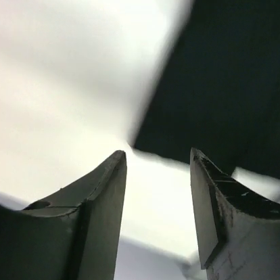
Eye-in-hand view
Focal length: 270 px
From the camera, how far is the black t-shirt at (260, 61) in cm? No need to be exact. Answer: 23 cm or so.
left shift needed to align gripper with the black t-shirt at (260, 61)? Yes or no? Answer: no
